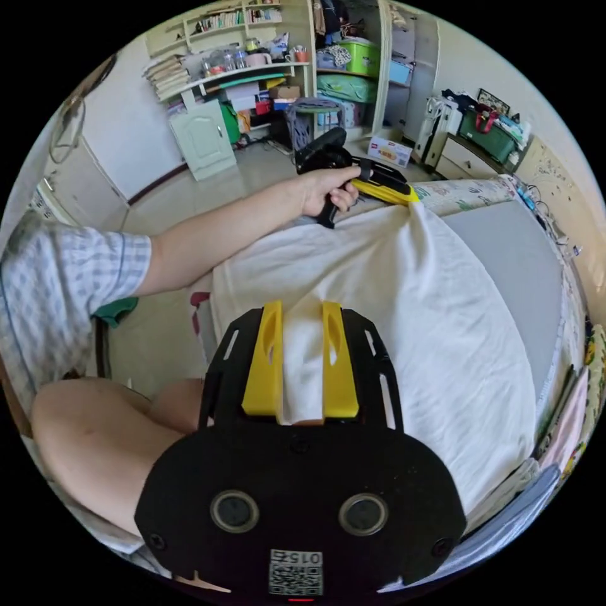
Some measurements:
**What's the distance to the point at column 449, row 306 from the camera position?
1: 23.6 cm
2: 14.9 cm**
1

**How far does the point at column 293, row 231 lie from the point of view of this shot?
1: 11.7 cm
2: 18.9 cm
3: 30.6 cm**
3

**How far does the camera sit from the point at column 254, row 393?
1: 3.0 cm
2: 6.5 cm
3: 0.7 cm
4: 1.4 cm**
2

